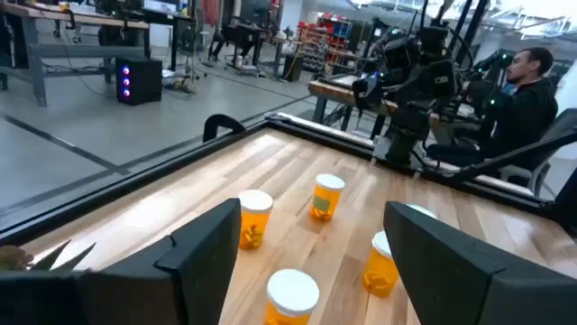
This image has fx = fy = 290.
Were the unlabeled orange pill bottle at 381,273 and the white cap at 293,292 swapped, would the camera then see the unlabeled orange pill bottle at 381,273 to the right or left of the white cap at 293,292?
Left.
Suppose a tracker confused the two and placed the white cap at 293,292 at the unlabeled orange pill bottle at 381,273's location. In the image, is its error toward the left or right?
Right.
When the gripper slides sideways to push the translucent orange pill bottle at 329,188, which side of the gripper leads, left or right, from the camera's view?
Right.
